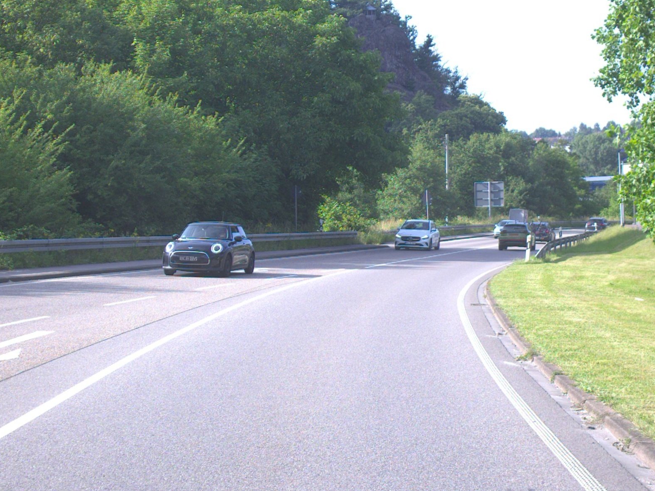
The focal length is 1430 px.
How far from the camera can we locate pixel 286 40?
67.9m

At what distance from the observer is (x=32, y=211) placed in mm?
40055

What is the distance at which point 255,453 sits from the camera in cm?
932

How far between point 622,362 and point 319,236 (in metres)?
51.7

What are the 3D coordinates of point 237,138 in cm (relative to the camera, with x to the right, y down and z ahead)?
(-376, -448, 6015)

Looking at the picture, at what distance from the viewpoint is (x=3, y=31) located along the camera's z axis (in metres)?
58.1

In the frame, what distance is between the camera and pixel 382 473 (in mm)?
8536

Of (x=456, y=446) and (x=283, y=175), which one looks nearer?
(x=456, y=446)

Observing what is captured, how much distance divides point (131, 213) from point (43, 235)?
6.60m

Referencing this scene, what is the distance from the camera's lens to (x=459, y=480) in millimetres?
8472

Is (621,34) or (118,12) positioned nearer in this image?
(621,34)

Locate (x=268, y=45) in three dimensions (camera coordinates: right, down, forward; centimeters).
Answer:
(-317, -1064, 7658)

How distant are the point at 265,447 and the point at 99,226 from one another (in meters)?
34.2

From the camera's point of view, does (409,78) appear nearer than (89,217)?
No

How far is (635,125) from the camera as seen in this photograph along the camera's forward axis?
114 ft

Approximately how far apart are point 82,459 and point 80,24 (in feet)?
168

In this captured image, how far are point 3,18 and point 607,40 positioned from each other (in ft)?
109

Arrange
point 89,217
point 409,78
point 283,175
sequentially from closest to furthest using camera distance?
1. point 89,217
2. point 283,175
3. point 409,78

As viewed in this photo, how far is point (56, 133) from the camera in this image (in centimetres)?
4622

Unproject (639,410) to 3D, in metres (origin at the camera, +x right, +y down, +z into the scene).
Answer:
(2.34, 1.23, 10.76)

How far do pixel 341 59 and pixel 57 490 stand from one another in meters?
64.4

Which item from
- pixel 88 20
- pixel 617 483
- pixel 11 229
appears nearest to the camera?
pixel 617 483

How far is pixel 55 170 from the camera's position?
148ft
